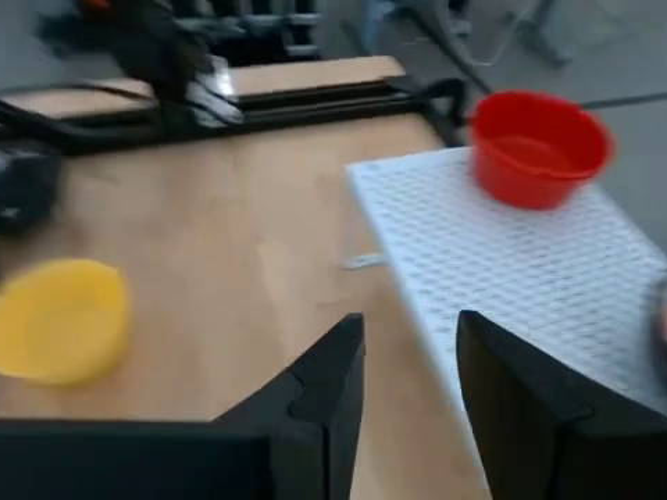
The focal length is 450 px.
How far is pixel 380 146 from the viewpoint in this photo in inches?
25.74

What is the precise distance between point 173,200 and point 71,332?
195 mm

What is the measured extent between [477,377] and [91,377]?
0.413 meters

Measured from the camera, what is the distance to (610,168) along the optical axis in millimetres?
2026

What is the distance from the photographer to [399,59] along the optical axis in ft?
8.588

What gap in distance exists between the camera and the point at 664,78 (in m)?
2.607

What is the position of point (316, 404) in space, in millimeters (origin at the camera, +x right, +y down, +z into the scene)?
(-2, 22, 63)

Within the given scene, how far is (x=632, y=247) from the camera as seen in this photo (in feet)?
1.163

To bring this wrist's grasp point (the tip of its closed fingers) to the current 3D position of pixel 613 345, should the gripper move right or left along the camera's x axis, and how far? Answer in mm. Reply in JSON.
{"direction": "right", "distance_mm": 175}

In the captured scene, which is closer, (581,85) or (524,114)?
(524,114)

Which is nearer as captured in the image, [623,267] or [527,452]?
[527,452]

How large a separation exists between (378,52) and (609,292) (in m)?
2.633

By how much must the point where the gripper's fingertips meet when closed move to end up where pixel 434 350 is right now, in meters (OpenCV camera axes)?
(0.048, 0.047, 0.183)

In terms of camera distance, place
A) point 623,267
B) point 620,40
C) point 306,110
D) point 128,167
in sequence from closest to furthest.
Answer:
1. point 623,267
2. point 128,167
3. point 306,110
4. point 620,40

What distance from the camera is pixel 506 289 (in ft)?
1.065

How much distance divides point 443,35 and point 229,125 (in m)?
2.639

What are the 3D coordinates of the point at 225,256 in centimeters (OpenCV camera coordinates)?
(-11.9, 0.7, 51.1)

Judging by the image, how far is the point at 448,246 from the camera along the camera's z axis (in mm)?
350

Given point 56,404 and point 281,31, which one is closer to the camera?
point 56,404

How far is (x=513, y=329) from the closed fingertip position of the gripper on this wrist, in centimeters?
22.4

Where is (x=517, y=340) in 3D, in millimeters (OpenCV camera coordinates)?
(36, 18, 86)

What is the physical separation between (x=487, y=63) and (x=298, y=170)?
2.456 m

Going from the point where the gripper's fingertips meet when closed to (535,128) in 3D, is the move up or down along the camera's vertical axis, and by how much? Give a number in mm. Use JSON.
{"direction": "up", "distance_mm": 135}

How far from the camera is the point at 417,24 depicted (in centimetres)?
293.2

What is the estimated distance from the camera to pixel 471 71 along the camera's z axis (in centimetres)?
253.8

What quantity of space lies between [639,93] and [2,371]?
3.098 m

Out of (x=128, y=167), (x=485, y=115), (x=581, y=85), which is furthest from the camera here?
(x=581, y=85)
